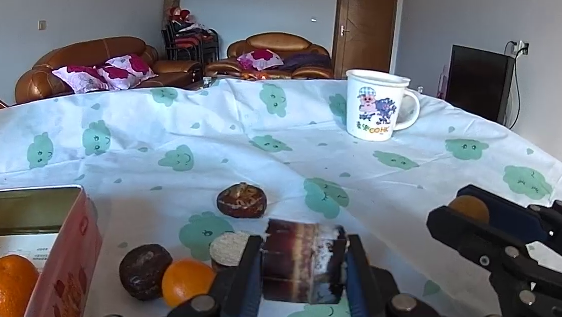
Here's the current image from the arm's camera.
Question: When a scanner sweeps this picture from top to bottom, does it reach the dark dried fruit @ (242,200) later than the white cartoon mug? Answer in JSON.
Answer: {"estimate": "yes"}

Question: Does the white cartoon mug fall inside the left half of the frame? Answer in JSON.
Answer: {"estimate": "no"}

Question: Suppose the dark round fruit @ (145,271) leans over sideways onto the dark dried fruit @ (242,200). Which side of the dark round fruit @ (145,271) should be propped, right or left, camera's view? Answer in JSON.
Answer: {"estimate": "right"}

Question: If the photo were rotated 180 degrees, would the dark round fruit @ (145,271) be to the left or right of the white cartoon mug? Answer in JSON.
Answer: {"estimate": "right"}

Question: Suppose a person claims the dark dried fruit @ (242,200) is closer to the lens than the dark layered cake-like cylinder @ (302,259). Is that person right or wrong? Answer in JSON.
Answer: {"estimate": "wrong"}

Question: Scanning this photo from bottom to top, which do you reach first, the dark layered cake-like cylinder @ (302,259) or the white cartoon mug? Answer in JSON.
Answer: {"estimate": "the dark layered cake-like cylinder"}

